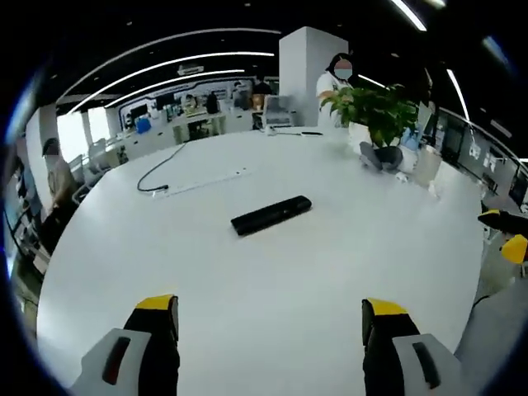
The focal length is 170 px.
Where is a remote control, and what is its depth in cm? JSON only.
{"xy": [271, 214], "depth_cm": 29.8}
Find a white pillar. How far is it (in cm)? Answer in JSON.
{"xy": [307, 74], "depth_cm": 203.0}
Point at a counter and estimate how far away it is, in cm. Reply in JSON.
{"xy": [272, 330], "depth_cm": 15.6}
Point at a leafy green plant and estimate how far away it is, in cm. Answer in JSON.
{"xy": [373, 111], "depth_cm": 44.8}
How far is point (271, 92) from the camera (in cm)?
315.6
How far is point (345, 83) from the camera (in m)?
1.01
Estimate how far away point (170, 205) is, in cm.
34.6
